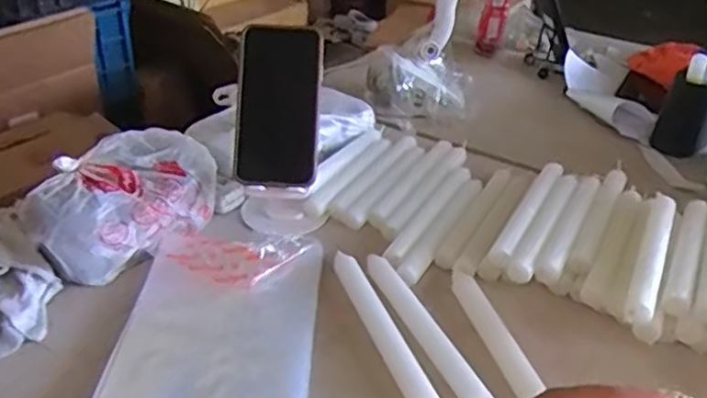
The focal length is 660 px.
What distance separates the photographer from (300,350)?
0.544 metres

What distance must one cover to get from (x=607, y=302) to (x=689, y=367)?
84mm

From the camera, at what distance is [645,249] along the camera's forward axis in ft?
1.958

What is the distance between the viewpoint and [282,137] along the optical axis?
68.0 cm

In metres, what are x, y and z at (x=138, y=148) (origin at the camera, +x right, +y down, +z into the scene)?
(-0.221, -0.051, 0.692)

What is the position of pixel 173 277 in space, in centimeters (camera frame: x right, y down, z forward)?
(-16.6, 7.3, 61.3)

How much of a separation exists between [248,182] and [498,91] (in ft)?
1.759

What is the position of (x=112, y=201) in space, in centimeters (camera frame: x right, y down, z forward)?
(-22.6, 0.3, 62.8)

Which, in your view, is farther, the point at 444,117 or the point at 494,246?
the point at 444,117

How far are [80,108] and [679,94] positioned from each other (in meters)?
1.958

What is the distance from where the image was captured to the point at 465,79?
3.518 feet

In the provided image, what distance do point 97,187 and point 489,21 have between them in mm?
813

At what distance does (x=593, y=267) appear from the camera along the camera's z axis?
595 mm

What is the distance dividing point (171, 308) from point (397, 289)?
0.662 ft

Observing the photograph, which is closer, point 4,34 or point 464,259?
point 464,259

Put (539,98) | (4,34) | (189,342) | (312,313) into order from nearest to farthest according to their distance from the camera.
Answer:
(189,342) → (312,313) → (539,98) → (4,34)

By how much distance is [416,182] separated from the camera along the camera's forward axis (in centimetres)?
76.7

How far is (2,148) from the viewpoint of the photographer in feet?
5.302

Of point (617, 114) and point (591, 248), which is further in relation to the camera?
point (617, 114)

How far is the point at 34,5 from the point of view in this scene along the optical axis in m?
2.185

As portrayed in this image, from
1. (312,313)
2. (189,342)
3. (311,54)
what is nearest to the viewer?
(189,342)

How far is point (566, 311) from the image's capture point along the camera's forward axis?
59.8 cm

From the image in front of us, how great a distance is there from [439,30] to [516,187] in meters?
0.302
